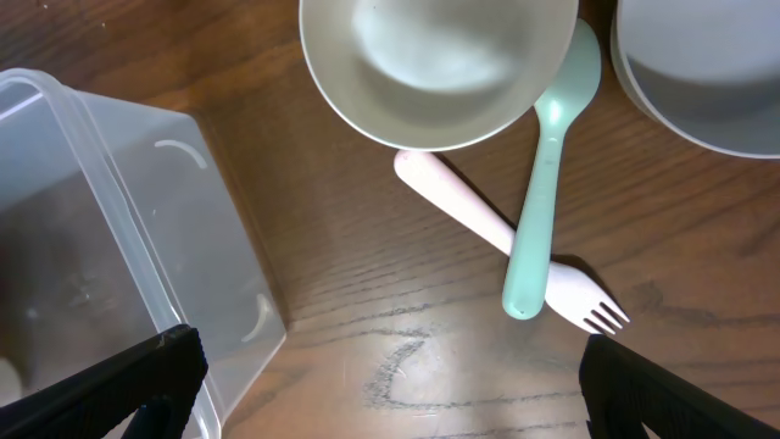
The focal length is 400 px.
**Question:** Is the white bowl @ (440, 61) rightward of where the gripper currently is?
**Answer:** Yep.

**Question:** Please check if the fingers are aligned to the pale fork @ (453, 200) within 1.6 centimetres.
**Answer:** Nope.

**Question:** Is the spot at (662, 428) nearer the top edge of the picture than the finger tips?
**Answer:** Nope.

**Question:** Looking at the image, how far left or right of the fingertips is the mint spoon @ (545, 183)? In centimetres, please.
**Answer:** From here, 8.4 centimetres right.

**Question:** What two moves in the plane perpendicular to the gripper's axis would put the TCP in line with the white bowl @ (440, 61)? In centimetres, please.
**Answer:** It's 2.8 centimetres right and 5.9 centimetres up.

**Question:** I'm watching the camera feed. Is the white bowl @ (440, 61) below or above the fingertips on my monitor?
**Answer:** The white bowl @ (440, 61) appears above the fingertips in the picture.

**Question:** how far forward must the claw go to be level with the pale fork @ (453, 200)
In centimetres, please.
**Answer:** About 13.5 centimetres, forward only.

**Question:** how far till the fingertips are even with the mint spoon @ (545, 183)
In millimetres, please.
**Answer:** Roughly 128 millimetres ahead of the tips.

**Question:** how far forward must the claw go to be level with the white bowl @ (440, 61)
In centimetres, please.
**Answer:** Estimated 15.9 centimetres.

